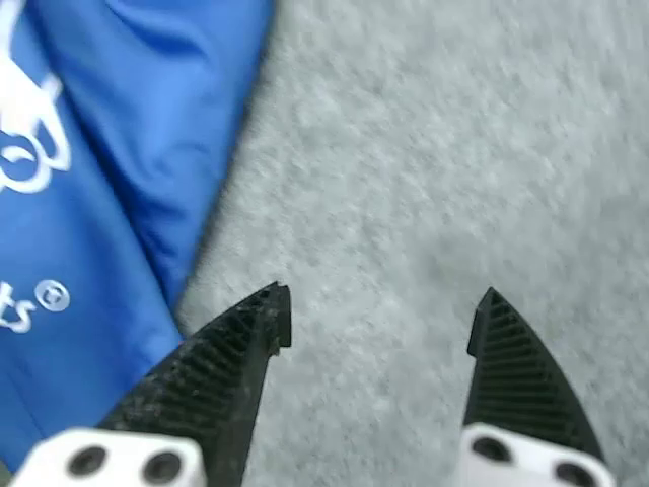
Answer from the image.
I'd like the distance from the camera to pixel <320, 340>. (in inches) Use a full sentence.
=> In this image, the depth of pixel <320, 340> is roughly 8.3 inches.
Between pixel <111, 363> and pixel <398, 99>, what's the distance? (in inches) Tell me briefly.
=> Straight-line distance, pixel <111, 363> to pixel <398, 99>: 6.7 inches.
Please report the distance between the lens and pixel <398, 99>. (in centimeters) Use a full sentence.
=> Measured from the camera, pixel <398, 99> is 19.3 centimeters away.
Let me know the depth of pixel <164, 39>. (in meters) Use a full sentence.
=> The camera is separated from pixel <164, 39> by 0.188 meters.
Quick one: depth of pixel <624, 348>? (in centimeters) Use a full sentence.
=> From the viewpoint of this photo, pixel <624, 348> is 21.3 centimeters away.
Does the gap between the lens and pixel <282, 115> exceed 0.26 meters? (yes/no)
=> no
